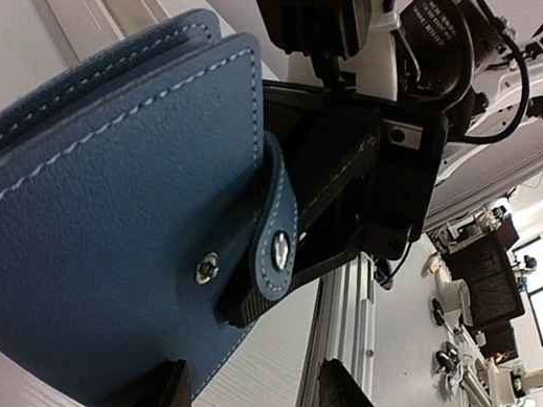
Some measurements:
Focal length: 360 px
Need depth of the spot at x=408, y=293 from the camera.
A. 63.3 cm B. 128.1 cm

A

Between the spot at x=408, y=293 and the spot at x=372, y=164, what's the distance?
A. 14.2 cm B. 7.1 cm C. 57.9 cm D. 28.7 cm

C

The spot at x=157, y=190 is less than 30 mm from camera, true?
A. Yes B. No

B

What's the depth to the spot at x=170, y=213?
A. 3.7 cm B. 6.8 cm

B

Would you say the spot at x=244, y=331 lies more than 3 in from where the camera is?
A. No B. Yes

B

